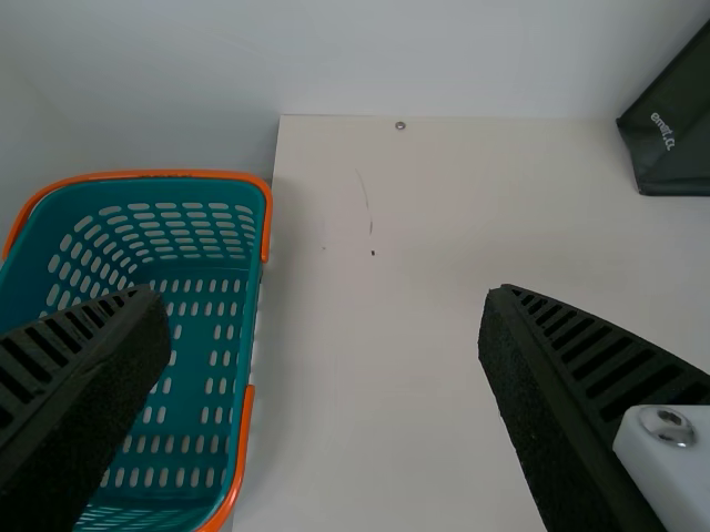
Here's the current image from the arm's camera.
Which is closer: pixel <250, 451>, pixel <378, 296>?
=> pixel <250, 451>
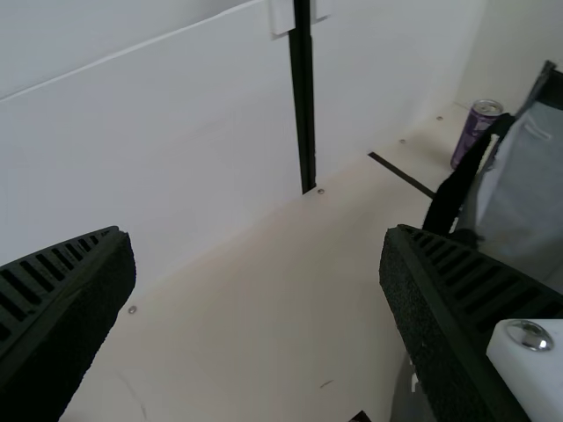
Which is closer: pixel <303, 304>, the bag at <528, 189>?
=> the bag at <528, 189>
